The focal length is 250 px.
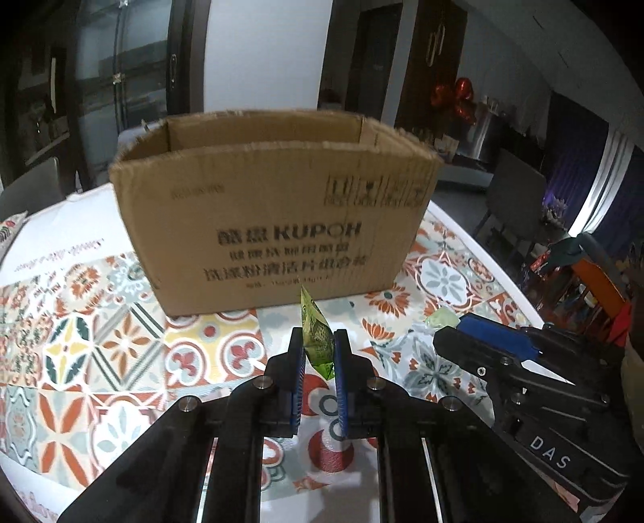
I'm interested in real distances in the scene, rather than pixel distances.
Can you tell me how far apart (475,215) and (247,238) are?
2.680m

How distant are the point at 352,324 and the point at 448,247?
222mm

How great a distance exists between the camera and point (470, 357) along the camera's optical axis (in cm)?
10.4

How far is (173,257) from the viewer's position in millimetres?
153

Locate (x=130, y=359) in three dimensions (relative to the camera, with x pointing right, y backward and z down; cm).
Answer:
(-16.9, -16.4, 7.7)

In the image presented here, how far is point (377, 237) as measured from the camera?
0.640ft

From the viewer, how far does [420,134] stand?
2121 mm

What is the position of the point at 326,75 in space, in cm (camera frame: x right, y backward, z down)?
(10.7, -284.9, -297.7)

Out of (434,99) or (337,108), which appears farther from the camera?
(337,108)

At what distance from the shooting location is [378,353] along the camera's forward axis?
0.683 feet

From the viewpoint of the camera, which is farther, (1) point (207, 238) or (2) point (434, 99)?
(2) point (434, 99)

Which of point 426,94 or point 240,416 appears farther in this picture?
point 426,94

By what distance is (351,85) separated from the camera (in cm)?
258.8

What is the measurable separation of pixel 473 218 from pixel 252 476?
8.758 ft

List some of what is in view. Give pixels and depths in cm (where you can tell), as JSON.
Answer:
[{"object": "candy", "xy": [443, 320]}, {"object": "green snack sachet", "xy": [316, 334], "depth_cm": 11.4}, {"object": "open cardboard carton", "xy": [274, 213], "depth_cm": 15.3}]

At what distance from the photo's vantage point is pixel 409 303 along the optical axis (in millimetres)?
255

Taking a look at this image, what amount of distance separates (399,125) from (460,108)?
0.691 metres

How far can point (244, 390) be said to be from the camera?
0.075 meters
